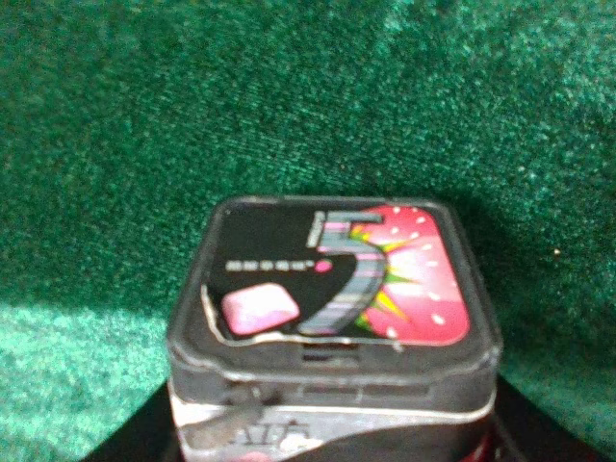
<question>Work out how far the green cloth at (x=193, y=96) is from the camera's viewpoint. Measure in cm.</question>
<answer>~13.3 centimeters</answer>
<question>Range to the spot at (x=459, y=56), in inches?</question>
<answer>~4.9 inches</answer>
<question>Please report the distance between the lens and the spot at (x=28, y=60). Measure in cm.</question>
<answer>~13.2 centimeters</answer>
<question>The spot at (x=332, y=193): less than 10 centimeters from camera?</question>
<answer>No</answer>
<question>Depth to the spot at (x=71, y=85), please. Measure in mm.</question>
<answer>~134 millimeters</answer>
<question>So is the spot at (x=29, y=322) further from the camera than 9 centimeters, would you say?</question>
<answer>Yes</answer>
